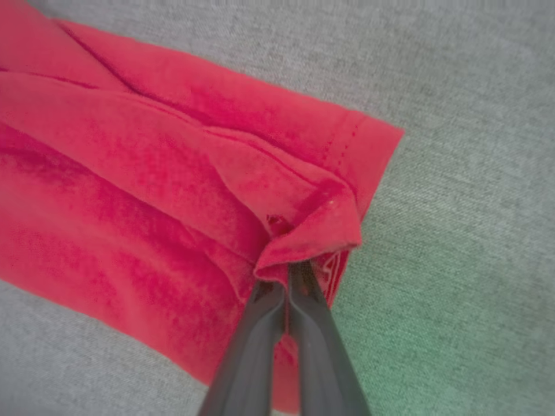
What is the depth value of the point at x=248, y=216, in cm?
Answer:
Around 9.4 centimeters
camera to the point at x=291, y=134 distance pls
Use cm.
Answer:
Around 9.4 centimeters
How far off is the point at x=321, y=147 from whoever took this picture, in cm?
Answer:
Around 9.2 centimeters
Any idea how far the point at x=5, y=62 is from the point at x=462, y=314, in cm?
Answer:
Around 19.4 centimeters
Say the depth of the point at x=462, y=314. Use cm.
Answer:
Around 9.6 centimeters
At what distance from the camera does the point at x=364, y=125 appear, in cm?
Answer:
Around 8.9 centimeters
